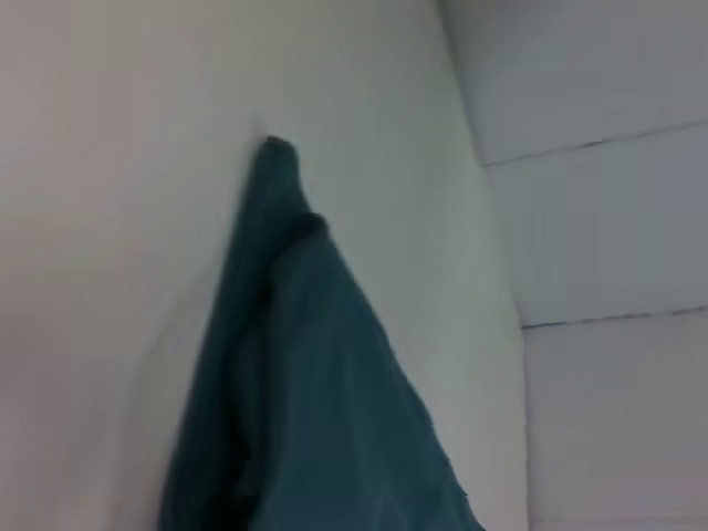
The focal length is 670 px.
the depth at the spot at pixel (433, 329)?
618 millimetres
The spot at pixel (618, 485) is how far from the camera?
1017 millimetres
Need depth of the white panelled wall at pixel (608, 221) from the camera.
1082 millimetres
What is the distance between the camera and the spot at pixel (686, 303)?
1166 millimetres
The spot at pixel (595, 493) — depth?
1020 millimetres
Could you estimate how far the spot at pixel (556, 292) is from the camera?
1205 millimetres
Need the closer of the spot at pixel (618, 110) and the spot at pixel (614, 336) to the camera.
the spot at pixel (618, 110)
Not the pixel distance, the real one: how far is the spot at pixel (614, 336) from the white panelled wall at pixel (608, 221)?
233 millimetres
